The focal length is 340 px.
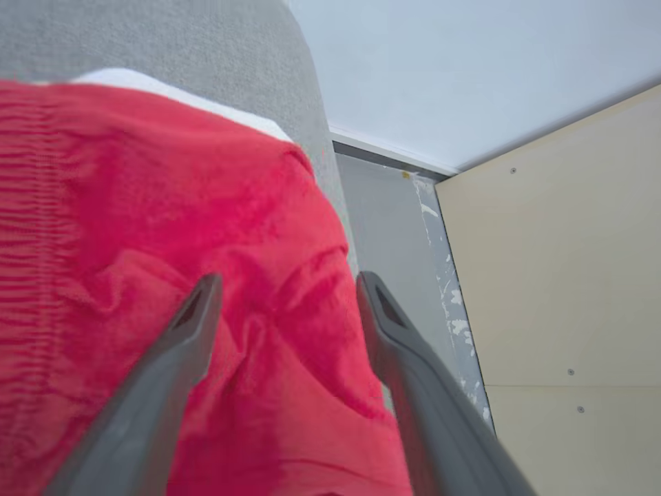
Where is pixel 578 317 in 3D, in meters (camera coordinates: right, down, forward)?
(0.484, 0.136, 0.672)

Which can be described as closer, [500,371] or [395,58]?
[395,58]

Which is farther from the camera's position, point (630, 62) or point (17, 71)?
point (630, 62)

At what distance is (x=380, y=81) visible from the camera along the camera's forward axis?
0.57 meters

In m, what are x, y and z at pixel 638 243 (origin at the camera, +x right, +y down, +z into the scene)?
(0.553, -0.008, 0.627)

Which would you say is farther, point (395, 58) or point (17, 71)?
point (395, 58)

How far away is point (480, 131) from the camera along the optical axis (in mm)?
767

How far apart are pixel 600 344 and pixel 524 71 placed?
20.14 inches

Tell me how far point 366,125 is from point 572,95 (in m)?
0.41

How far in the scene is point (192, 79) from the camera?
0.17m

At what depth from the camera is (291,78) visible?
0.23m

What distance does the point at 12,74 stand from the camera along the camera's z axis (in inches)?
4.35

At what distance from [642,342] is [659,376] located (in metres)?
0.06

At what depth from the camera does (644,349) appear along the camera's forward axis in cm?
58.3

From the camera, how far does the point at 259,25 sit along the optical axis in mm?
230

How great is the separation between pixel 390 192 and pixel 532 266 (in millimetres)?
354

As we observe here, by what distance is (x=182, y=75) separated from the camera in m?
0.16
